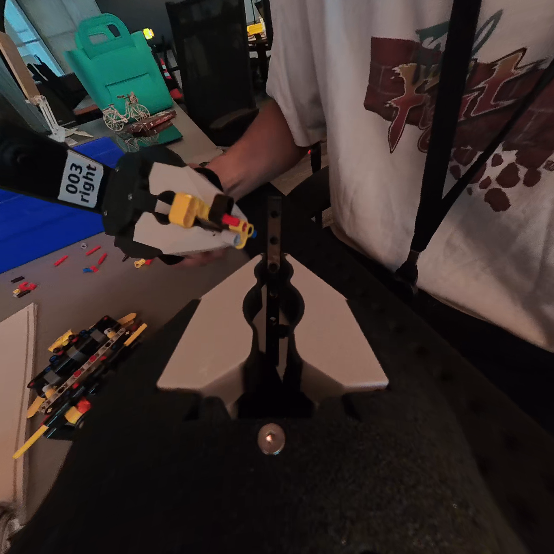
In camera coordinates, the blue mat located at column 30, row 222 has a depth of 14.9 in.
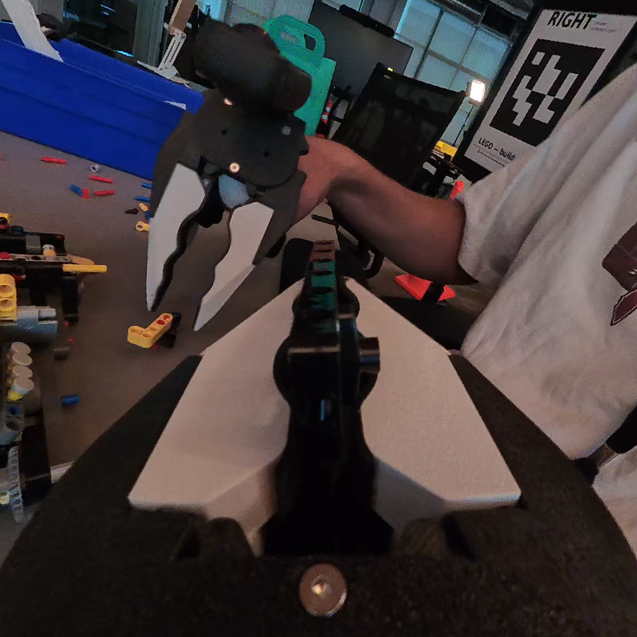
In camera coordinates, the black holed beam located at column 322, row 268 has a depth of 4.3 in.
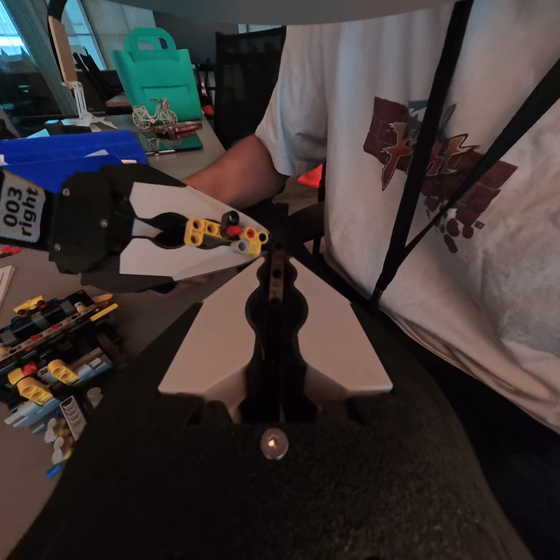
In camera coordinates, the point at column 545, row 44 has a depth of 5.0 in.
